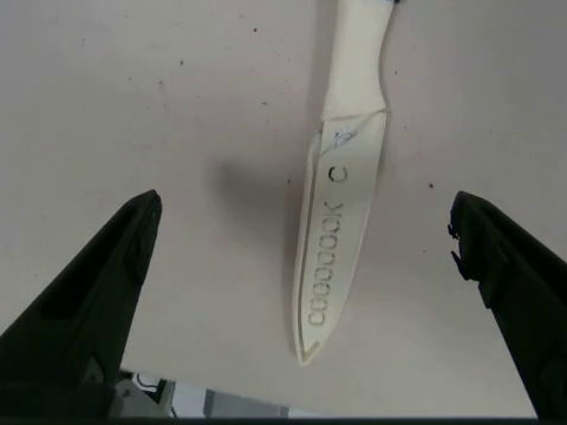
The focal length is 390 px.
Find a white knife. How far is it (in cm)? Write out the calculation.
Position in the image: (346, 146)
Endpoints: (305, 175), (373, 187)
Apparent size = √((373 - 305)² + (187 - 175)²) = 69 px
True size ≈ 2.6 cm
Depth = focal length · true size / apparent size = 390 · 2.6 / 69 = 14.7 cm
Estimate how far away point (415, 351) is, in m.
0.179
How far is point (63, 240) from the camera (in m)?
0.175
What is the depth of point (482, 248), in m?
0.105
